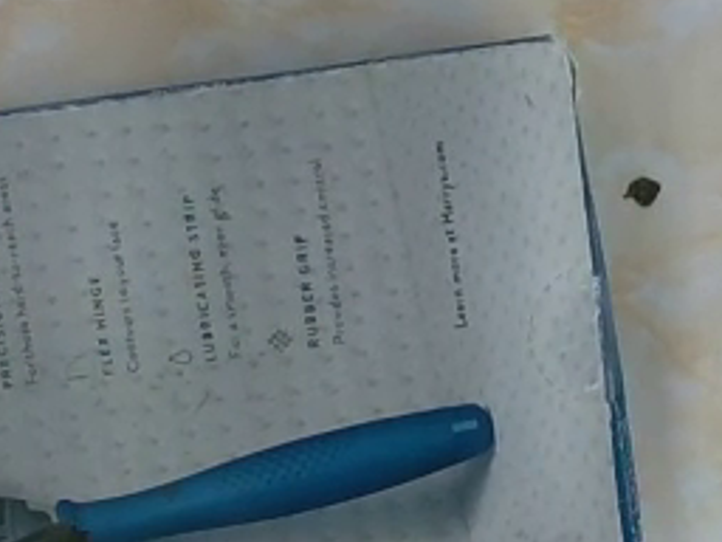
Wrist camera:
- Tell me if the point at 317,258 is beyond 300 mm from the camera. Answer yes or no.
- No.
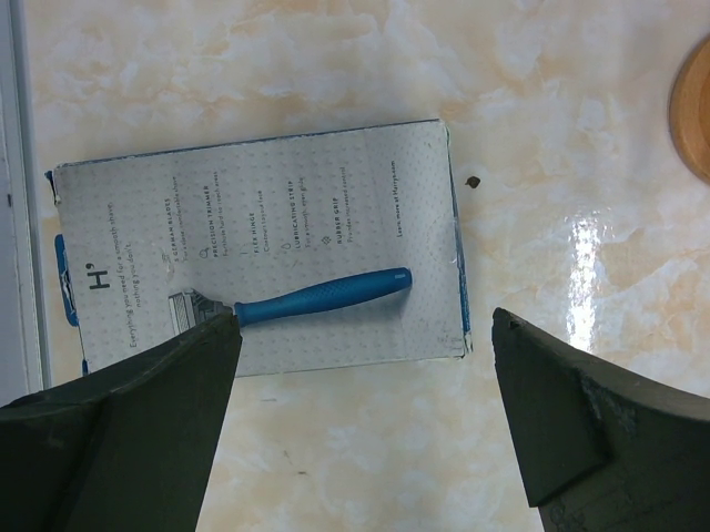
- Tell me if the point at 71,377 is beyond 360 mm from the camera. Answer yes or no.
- No.
